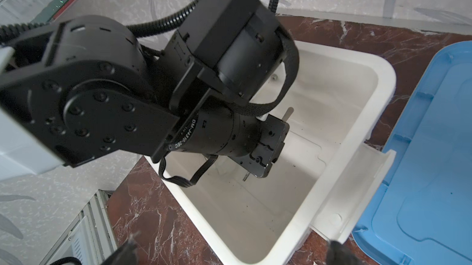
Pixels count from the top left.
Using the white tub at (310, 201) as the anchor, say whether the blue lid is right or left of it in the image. Right
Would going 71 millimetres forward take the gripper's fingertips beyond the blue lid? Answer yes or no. No
